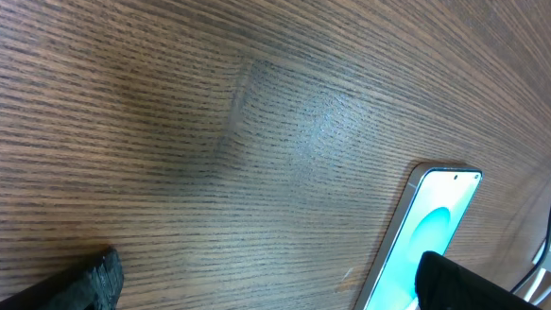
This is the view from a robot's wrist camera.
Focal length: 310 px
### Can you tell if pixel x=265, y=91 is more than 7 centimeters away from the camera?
Yes.

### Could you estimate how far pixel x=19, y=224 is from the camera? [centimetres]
7.9 centimeters.

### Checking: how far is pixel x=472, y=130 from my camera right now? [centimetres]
19.1 centimeters.

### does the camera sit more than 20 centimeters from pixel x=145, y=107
No.

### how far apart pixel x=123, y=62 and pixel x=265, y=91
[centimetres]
4.4 centimeters.

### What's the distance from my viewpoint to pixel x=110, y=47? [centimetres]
7.6 centimeters.

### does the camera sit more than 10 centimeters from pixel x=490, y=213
Yes.

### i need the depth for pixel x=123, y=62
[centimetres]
7.8 centimeters.

